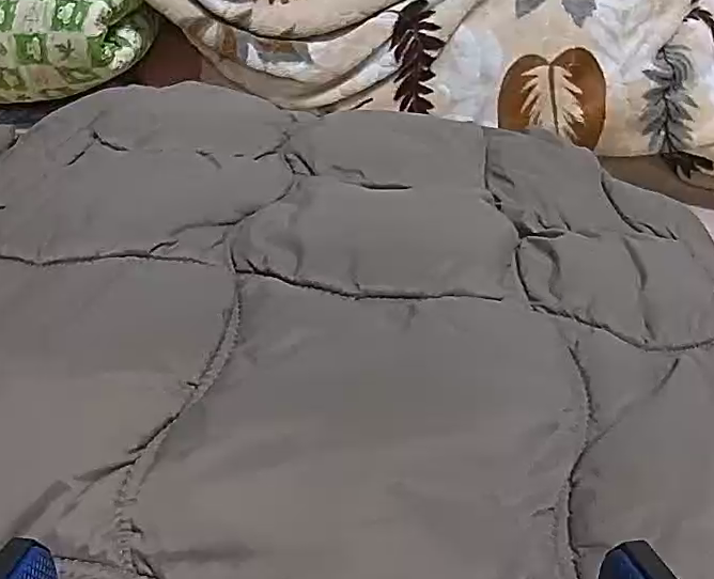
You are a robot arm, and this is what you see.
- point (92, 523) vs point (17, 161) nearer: point (92, 523)
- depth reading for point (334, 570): 12.0cm
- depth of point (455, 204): 23.7cm
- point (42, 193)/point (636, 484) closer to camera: point (636, 484)
